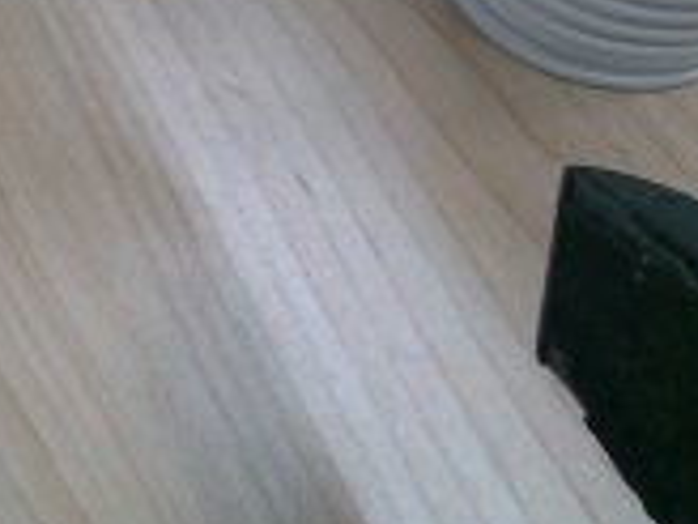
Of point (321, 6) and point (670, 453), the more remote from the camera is point (321, 6).
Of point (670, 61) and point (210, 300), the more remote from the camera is point (670, 61).
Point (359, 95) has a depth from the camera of 19.4 cm.
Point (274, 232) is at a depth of 17.8 cm.
